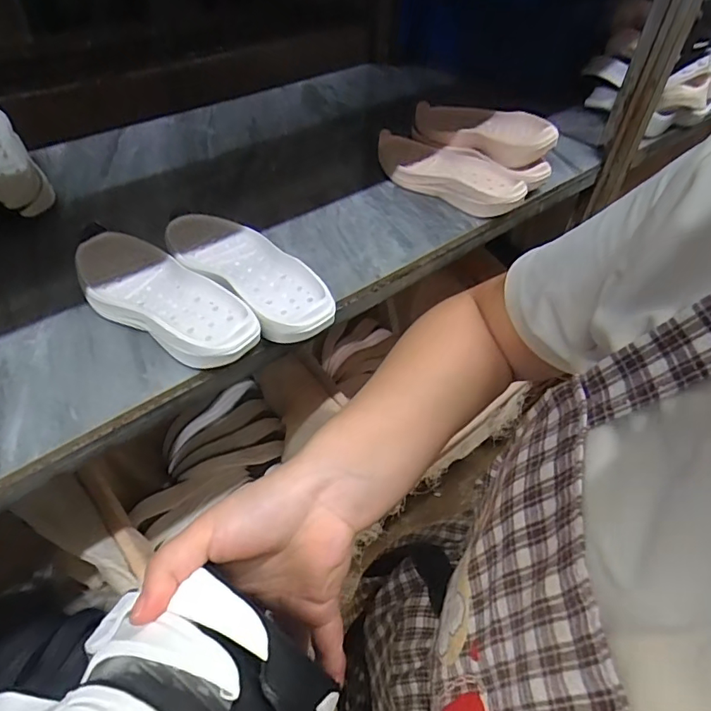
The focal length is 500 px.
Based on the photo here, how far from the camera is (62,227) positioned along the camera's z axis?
30.22 inches

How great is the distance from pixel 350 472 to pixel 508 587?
3.90 inches

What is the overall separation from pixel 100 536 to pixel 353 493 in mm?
723

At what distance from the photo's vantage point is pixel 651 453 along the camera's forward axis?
186mm

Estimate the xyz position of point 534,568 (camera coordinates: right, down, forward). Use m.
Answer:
(0.072, 0.085, 0.200)

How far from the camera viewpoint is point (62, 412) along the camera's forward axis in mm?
498

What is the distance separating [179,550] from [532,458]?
178 mm

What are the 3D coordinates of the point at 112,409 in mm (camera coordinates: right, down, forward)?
(-244, 54, 503)

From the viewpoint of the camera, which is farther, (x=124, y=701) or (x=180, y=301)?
(x=180, y=301)

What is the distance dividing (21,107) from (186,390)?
4.596 ft

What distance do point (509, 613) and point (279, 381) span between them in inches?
37.99

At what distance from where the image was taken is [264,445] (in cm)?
124.7

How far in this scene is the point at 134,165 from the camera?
88.1cm

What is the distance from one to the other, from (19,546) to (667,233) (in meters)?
1.27

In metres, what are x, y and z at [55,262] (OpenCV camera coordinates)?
(-0.439, -0.136, 0.735)

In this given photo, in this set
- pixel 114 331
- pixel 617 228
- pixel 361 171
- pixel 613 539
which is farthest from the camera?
pixel 361 171

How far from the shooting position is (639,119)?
0.89m

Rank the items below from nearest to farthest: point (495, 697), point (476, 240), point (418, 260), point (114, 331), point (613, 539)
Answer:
point (613, 539) < point (495, 697) < point (114, 331) < point (418, 260) < point (476, 240)

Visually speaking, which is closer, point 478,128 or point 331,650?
point 331,650

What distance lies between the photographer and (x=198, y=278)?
1.904ft

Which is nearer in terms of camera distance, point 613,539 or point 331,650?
point 613,539

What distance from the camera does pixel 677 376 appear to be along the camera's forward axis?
186 millimetres

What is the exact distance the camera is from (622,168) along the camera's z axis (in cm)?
97.3
